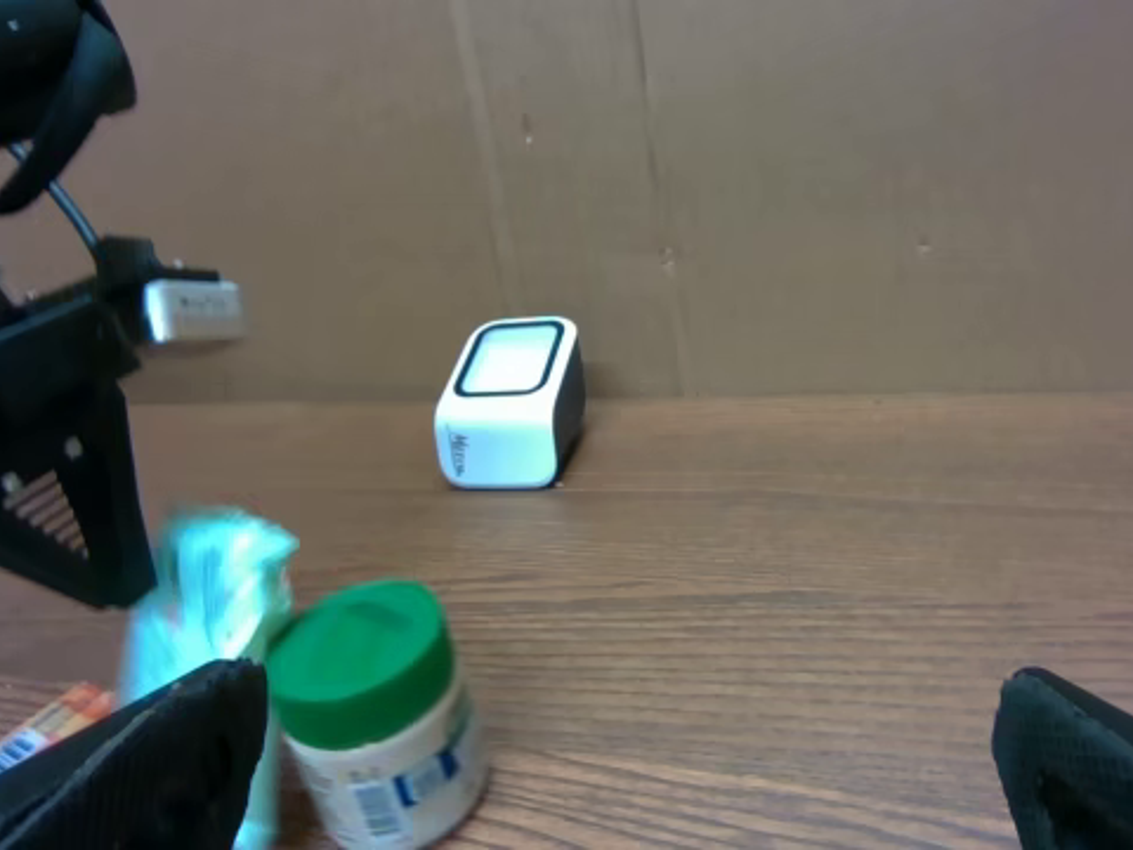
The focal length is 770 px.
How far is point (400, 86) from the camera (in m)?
0.609
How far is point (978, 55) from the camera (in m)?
0.490
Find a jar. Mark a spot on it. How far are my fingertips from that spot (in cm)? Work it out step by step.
Where the fingertips would meet: pixel (631, 703), depth ≈ 9.5 cm
Jar: pixel (364, 676), depth ≈ 26.1 cm
Forward = object depth - fingertip depth = 26.1 - 9.5 = 16.6 cm
Right of the fingertips ≈ -9.2 cm
Down from the fingertips ≈ 5.2 cm
Total distance = sqrt(forward^2 + right^2 + down^2) = sqrt(16.6^2 + (-9.2)^2 + 5.2^2) = 19.7 cm
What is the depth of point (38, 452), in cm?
24.3
